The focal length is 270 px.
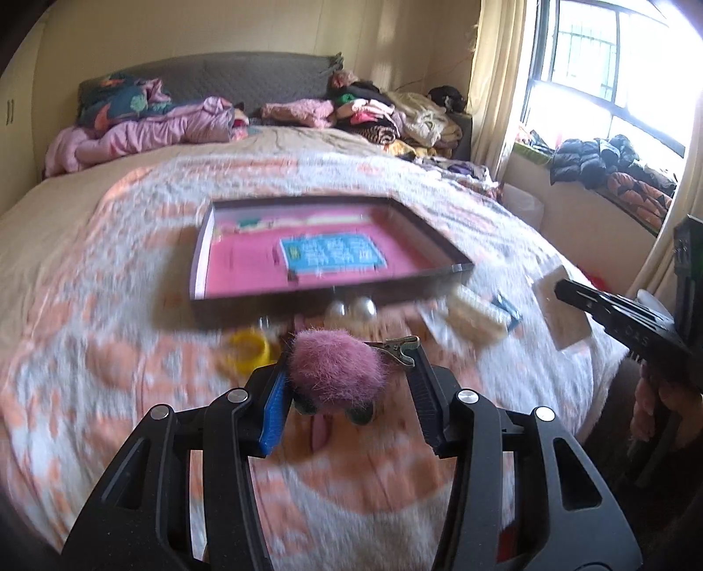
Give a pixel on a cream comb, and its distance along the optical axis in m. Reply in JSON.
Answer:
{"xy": [477, 314], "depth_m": 0.250}

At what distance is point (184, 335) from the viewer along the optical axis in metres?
0.199

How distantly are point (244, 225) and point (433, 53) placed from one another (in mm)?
2704

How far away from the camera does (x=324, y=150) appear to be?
945 mm

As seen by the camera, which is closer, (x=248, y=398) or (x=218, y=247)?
(x=248, y=398)

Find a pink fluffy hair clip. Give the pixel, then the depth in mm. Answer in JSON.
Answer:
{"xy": [338, 371], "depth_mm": 90}

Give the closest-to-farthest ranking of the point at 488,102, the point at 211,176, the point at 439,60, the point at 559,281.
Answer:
the point at 559,281
the point at 211,176
the point at 488,102
the point at 439,60

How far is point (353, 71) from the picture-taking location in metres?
1.876

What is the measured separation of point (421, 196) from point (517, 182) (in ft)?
4.702

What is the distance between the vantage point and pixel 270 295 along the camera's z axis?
213 mm

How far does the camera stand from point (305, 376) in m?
0.090

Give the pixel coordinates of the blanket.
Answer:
(110, 308)

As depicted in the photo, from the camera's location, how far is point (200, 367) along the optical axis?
0.590 feet

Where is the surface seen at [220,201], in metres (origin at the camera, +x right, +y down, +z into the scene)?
(-0.193, -0.116, 0.358)

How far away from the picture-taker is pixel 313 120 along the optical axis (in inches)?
57.62

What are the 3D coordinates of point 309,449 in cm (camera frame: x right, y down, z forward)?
(-2.8, 11.5, 15.5)

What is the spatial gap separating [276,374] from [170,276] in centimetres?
25.3

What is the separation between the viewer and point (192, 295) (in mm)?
193

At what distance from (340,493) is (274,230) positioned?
0.329 meters

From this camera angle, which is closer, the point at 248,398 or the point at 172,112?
the point at 248,398
